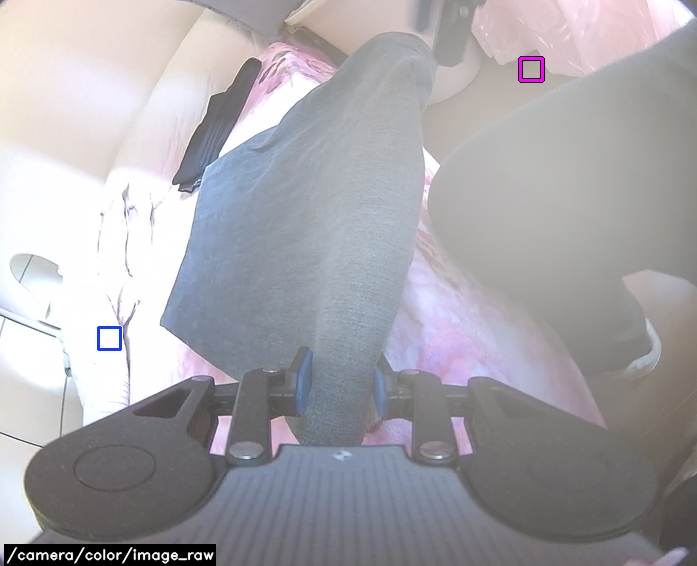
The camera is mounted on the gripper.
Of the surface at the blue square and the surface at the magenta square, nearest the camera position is the surface at the magenta square.
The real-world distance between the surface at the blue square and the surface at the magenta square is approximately 57.0 in.
